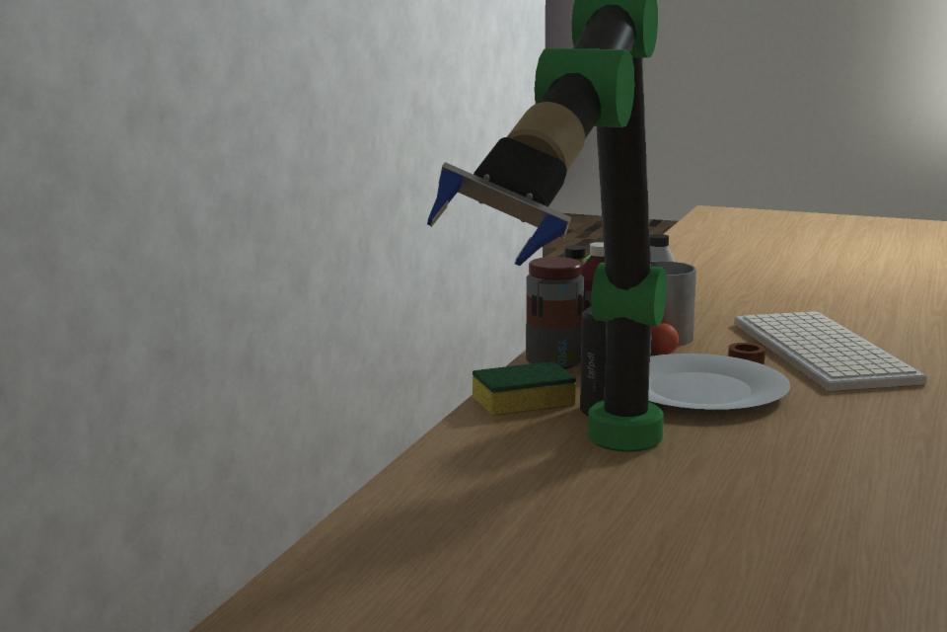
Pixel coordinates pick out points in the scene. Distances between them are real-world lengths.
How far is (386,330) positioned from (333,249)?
0.251m

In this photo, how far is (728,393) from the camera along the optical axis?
150.0 cm

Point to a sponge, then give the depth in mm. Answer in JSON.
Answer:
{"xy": [524, 388], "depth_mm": 1444}

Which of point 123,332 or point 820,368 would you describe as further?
point 820,368

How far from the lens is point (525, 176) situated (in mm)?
895

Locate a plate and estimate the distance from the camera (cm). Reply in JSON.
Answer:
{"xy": [713, 381], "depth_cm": 154.3}

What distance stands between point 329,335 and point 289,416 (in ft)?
0.522

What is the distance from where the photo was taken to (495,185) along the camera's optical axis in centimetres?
89.2

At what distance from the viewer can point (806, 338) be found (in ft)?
5.501

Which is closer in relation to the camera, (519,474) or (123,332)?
(519,474)

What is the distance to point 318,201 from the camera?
1849 mm

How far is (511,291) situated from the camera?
270.2 cm

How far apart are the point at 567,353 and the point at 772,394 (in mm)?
268

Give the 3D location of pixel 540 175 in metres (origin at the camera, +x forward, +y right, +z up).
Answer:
(0.899, 0.048, 0.102)

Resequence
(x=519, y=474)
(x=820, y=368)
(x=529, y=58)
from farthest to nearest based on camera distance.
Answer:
(x=529, y=58) → (x=820, y=368) → (x=519, y=474)

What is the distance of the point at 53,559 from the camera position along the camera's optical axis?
53.73 inches

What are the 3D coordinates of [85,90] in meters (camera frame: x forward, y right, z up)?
(1.339, -0.419, 0.243)

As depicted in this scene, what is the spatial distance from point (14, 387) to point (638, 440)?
654 millimetres

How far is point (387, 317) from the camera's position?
2.116 meters
